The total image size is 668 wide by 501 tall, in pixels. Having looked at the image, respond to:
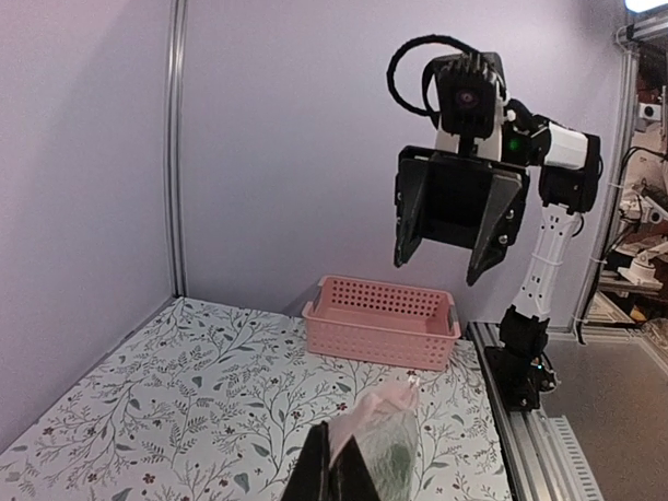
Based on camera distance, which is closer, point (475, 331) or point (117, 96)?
point (117, 96)

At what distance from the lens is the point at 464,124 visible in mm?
228

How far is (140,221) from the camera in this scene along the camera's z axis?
28.70 inches

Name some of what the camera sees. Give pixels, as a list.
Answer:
- pinched bag (395, 435)

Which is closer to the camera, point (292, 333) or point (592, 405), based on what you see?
point (592, 405)

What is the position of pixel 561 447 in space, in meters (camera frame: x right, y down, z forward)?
(0.360, 0.311, 0.457)

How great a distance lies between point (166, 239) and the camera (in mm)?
848

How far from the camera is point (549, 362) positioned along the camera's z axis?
672mm

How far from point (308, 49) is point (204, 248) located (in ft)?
1.73

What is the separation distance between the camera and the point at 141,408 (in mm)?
498

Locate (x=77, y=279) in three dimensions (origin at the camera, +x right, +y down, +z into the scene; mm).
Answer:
(-448, 51, 544)

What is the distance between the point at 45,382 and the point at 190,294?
0.49 metres

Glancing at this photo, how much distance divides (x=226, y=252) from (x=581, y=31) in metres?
0.98

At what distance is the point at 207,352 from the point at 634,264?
1.48 meters

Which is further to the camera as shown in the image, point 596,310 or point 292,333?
point 596,310

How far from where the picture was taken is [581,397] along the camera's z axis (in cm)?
57.0

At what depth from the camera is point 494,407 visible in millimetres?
571

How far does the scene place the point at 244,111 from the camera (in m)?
0.77
